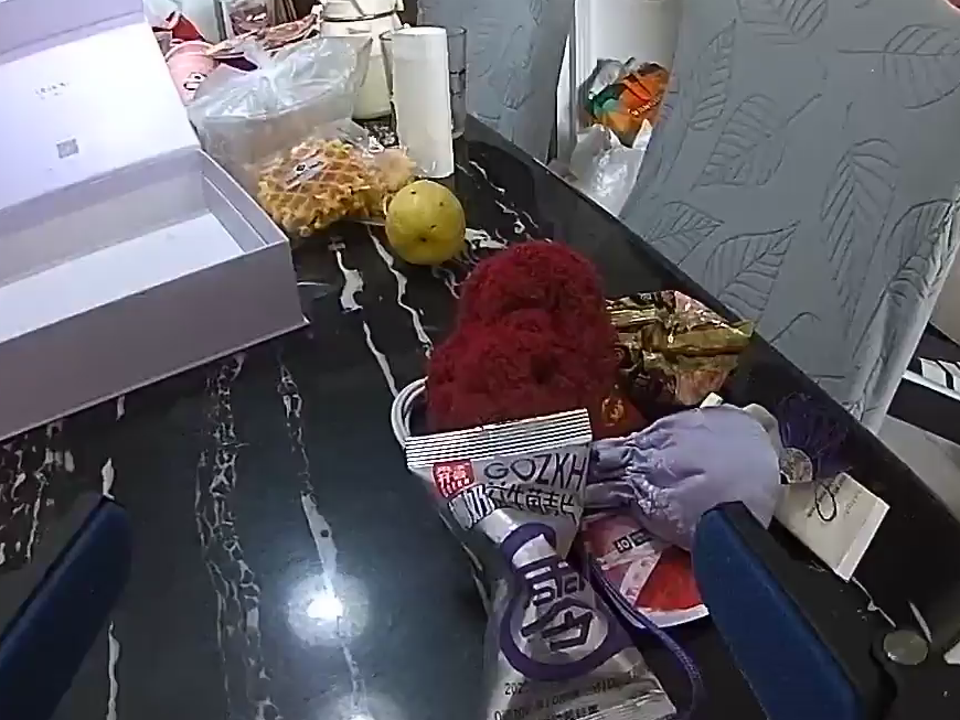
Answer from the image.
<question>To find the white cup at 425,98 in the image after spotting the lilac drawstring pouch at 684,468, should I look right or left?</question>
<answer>left</answer>
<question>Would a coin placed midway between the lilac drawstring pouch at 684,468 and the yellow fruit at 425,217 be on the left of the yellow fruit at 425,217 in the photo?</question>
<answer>no</answer>
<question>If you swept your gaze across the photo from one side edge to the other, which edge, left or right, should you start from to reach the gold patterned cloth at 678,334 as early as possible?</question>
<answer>right</answer>
